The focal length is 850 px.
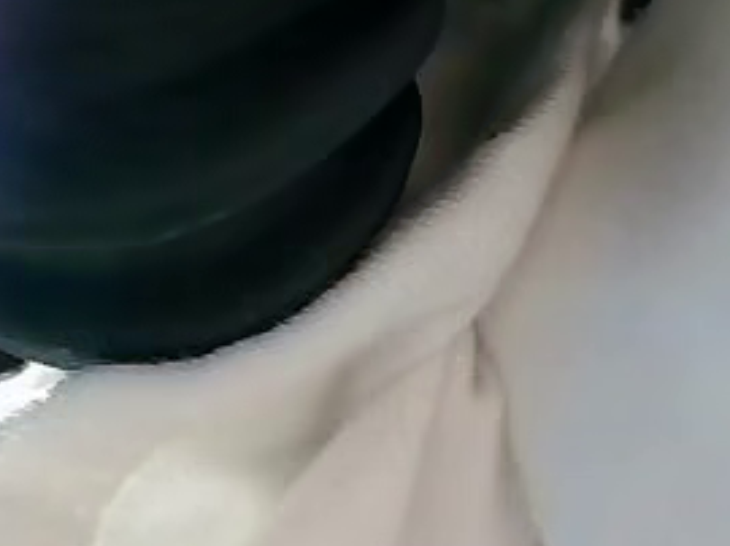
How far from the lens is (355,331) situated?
6.5cm

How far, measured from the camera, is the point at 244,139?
57 mm

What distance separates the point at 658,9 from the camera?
0.240ft

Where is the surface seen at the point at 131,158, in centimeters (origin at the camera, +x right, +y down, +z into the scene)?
(-1.3, -0.6, 5.4)

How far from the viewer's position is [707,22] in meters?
0.070

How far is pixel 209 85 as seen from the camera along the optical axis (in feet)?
0.181

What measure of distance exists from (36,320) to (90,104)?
0.052 ft

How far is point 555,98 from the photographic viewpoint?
0.234ft

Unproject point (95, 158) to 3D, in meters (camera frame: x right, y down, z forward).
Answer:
(-0.015, -0.006, 0.053)

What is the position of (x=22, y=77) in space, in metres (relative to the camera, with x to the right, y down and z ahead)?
(-0.017, -0.010, 0.049)

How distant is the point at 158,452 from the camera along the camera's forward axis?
63 mm

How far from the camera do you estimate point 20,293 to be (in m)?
0.058

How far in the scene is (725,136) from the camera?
0.068 meters
